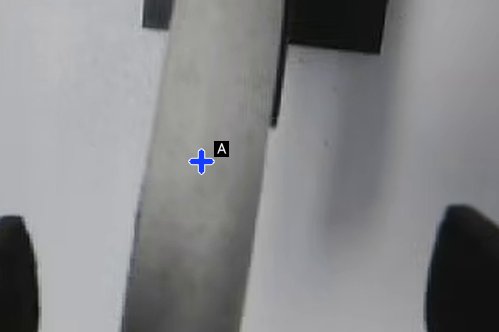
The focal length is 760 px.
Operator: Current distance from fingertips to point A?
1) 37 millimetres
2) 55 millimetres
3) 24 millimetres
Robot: 3
